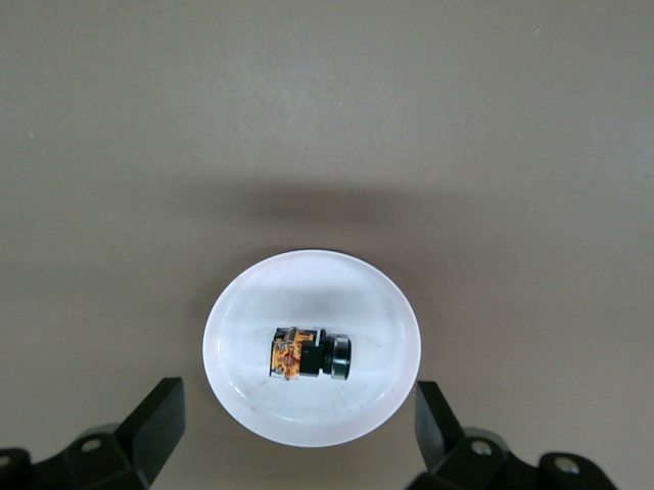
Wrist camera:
Measured along the approach axis, the fingertips are short of the plate at pixel x=314, y=290 by 180 millimetres.
